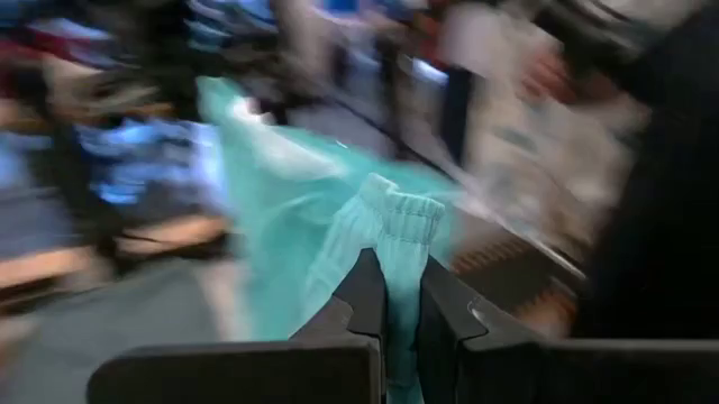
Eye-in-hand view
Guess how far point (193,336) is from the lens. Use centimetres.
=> 54.3
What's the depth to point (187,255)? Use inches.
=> 27.0
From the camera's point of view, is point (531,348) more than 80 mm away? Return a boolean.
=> False
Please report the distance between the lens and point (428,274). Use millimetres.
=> 86
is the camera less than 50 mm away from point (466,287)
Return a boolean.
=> False
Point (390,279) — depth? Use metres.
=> 0.087
